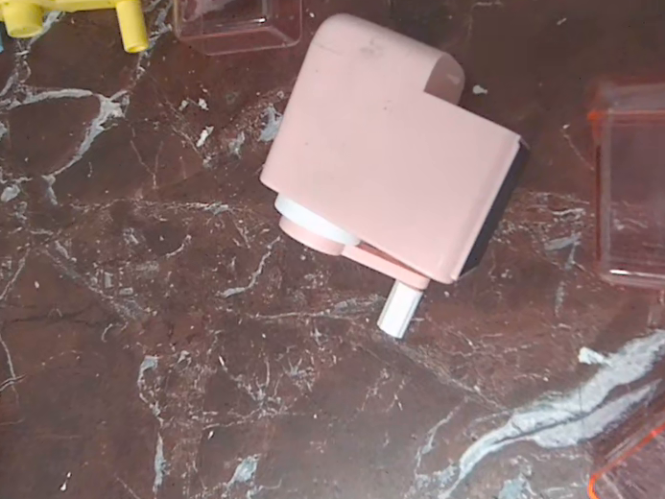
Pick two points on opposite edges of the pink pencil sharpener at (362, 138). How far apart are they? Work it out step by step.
Physical size ≈ 8.2 cm
Edges: (299, 75), (479, 255)
Size in the image = √((479 - 299)² + (255 - 75)²) = 255 px
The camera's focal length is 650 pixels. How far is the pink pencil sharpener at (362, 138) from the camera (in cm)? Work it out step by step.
Depth = focal length × physical size / size in the image = 650 × 8.2 / 255 = 20.9 cm
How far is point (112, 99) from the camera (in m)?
0.319
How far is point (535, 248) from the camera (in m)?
0.245
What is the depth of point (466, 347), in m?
0.252
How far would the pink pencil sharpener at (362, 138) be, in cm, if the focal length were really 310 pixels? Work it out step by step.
Depth = focal length × physical size / size in the image = 310 × 8.2 / 255 = 10.0 cm
